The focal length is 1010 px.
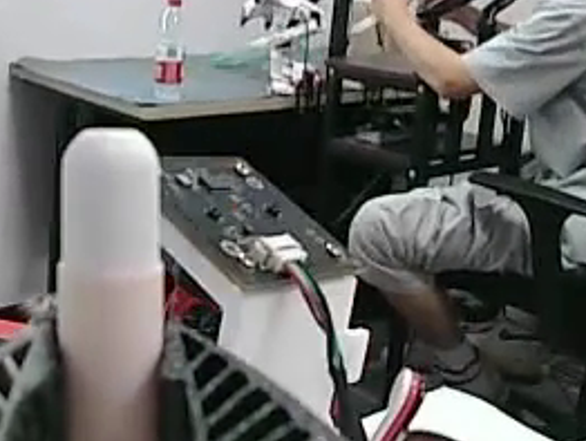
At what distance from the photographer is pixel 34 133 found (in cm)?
243.8

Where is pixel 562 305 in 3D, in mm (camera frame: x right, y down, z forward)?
(509, 159, 2061)

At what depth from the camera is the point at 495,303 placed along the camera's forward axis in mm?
2182

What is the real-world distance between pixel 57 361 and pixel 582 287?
202.3 centimetres

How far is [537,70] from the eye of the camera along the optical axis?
1982mm

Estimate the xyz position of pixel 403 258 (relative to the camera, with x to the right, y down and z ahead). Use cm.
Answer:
(23.0, 7.9, 220.4)

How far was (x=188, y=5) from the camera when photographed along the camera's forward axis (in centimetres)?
265.2

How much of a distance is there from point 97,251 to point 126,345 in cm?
1.2

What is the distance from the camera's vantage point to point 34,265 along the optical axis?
99.24 inches

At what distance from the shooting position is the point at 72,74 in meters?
2.31

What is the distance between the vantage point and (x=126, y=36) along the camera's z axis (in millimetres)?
2548

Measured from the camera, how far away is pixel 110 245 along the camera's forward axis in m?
0.12

